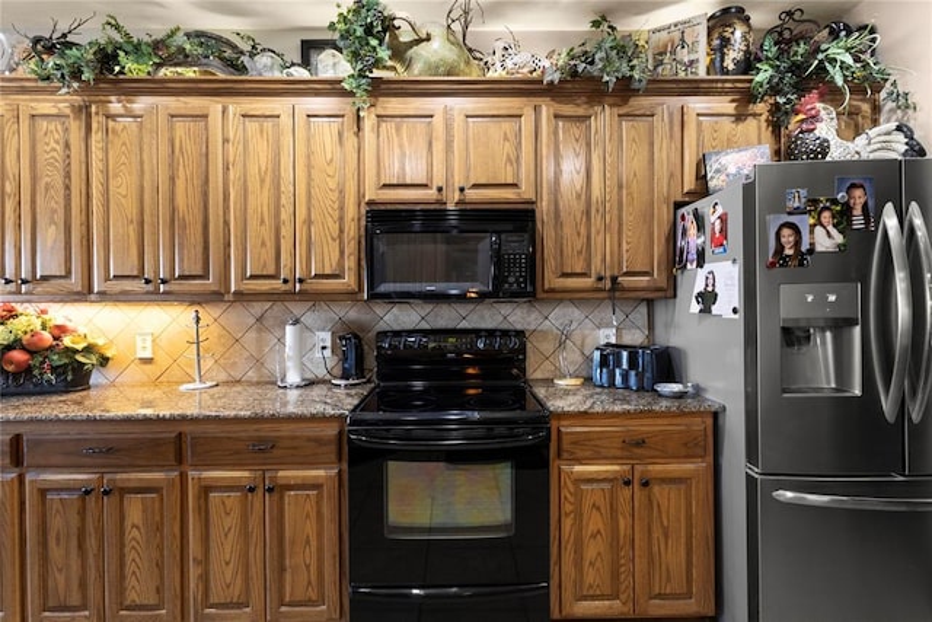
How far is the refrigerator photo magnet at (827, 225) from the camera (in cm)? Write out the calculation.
Endpoints: (825, 197), (828, 252)
Actual size ≈ 17.9 cm
Apparent size = √((828 - 825)² + (252 - 197)²) = 55 px
Focal length ≈ 510 px
Depth = focal length · actual size / apparent size = 510 · 17.9 / 55 = 166.0 cm
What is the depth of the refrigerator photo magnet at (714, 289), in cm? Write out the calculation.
Endpoints: (724, 260), (724, 317)
Actual size ≈ 21.6 cm
Apparent size = 317 - 260 = 57 px
Depth = focal length · actual size / apparent size = 510 · 21.6 / 57 = 193.3 cm
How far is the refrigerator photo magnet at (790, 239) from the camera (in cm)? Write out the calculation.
Endpoints: (788, 216), (787, 268)
Actual size ≈ 16.9 cm
Apparent size = √((788 - 787)² + (268 - 216)²) = 52 px
Depth = focal length · actual size / apparent size = 510 · 16.9 / 52 = 165.8 cm
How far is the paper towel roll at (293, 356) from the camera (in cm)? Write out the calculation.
Endpoints: (294, 319), (294, 385)
Actual size ≈ 31.1 cm
Apparent size = 385 - 319 = 66 px
Depth = focal length · actual size / apparent size = 510 · 31.1 / 66 = 240.3 cm
